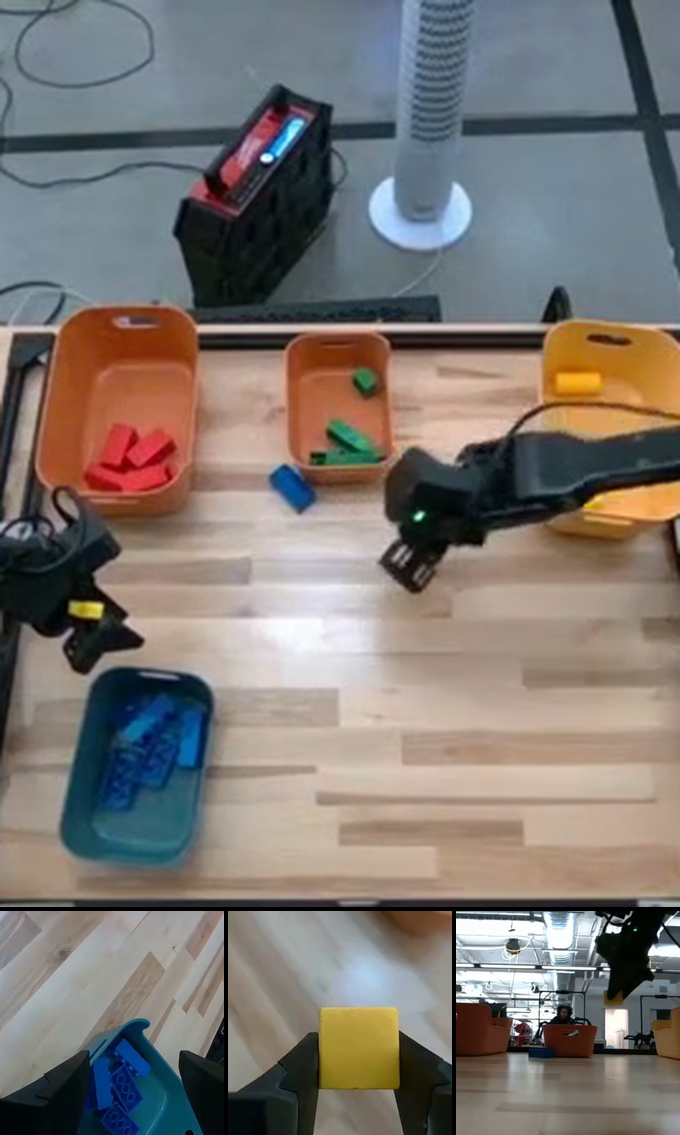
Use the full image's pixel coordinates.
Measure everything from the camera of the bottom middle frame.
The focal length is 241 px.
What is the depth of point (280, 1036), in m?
0.23
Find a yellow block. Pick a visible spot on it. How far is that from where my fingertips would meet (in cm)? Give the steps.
Where the fingertips would meet: at (347, 1043), depth ~ 10.9 cm
Yellow block: at (358, 1048), depth ~ 8.8 cm
Forward = object depth - fingertip depth = 8.8 - 10.9 = -2.1 cm
Right of the fingertips ~ 0.2 cm
Down from the fingertips ~ -0.2 cm
Distance = sqrt(forward**2 + right**2 + down**2) = sqrt((-2.1)**2 + 0.2**2 + (-0.2)**2) = 2.1 cm
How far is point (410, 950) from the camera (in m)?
0.23
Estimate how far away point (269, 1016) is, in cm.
23.4
